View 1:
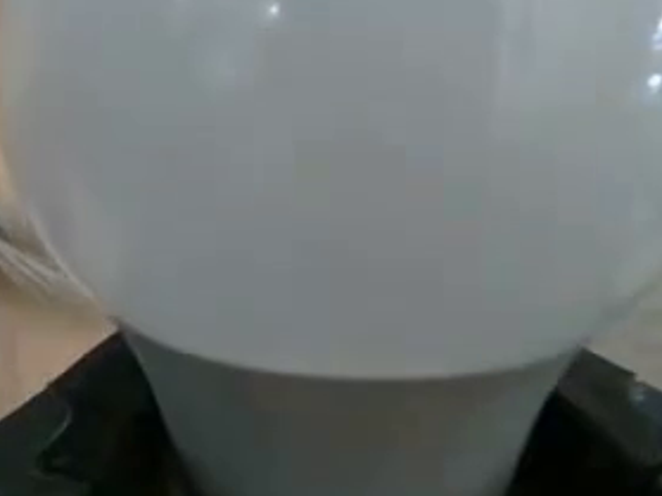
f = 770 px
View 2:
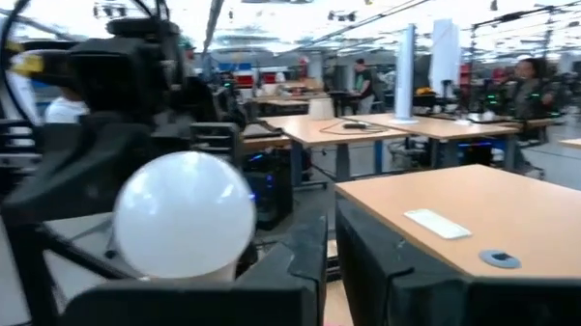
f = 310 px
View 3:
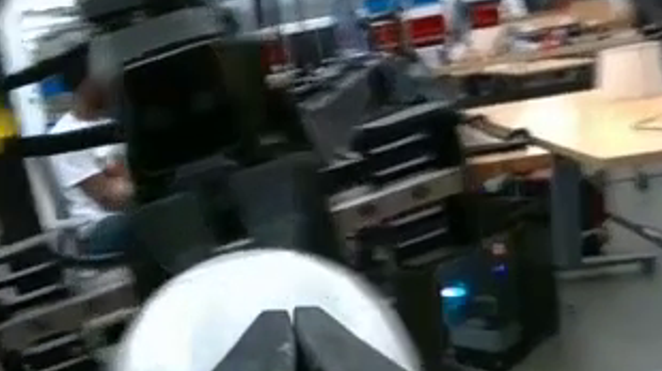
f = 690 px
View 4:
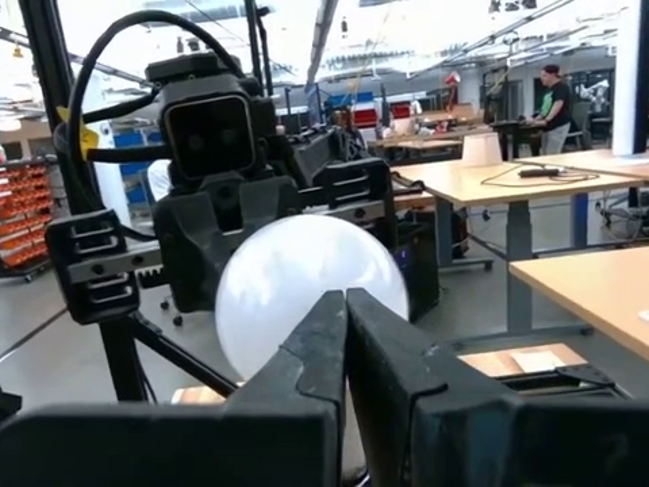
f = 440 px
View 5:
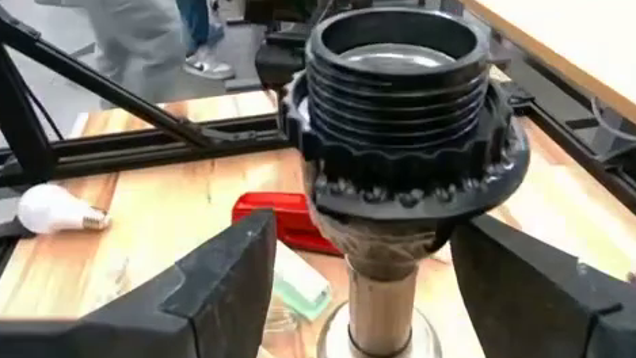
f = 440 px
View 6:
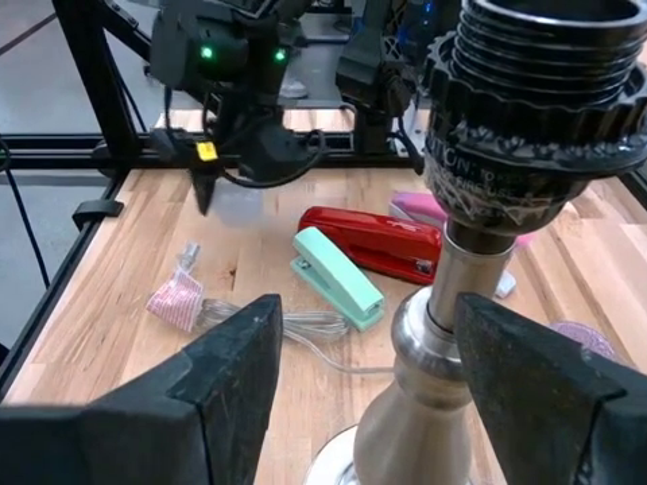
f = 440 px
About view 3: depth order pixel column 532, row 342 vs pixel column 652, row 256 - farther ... Pixel column 652, row 256.
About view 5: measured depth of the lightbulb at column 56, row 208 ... 19.5 inches.
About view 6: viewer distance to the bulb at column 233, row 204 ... 22.6 inches.
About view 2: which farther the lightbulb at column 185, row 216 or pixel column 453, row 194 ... Pixel column 453, row 194.
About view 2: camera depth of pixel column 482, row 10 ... 173.9 inches.
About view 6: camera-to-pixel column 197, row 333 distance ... 16.8 inches.
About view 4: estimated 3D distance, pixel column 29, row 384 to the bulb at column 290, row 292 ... 104.1 inches.
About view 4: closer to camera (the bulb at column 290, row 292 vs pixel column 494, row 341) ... The bulb at column 290, row 292.
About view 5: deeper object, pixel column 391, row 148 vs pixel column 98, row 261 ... Pixel column 98, row 261.
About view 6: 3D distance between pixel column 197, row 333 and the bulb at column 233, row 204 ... 8.0 inches.
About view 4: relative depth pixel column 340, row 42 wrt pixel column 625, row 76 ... 84.0 inches.
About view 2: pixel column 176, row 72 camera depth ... 9.9 inches.
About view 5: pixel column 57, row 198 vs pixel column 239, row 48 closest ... Pixel column 57, row 198.
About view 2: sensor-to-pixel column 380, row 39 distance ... 197.4 inches.
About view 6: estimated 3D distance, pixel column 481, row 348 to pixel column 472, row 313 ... 0.3 inches.
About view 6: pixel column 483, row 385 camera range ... 3.6 inches.
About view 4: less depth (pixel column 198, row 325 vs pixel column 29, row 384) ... Pixel column 29, row 384.
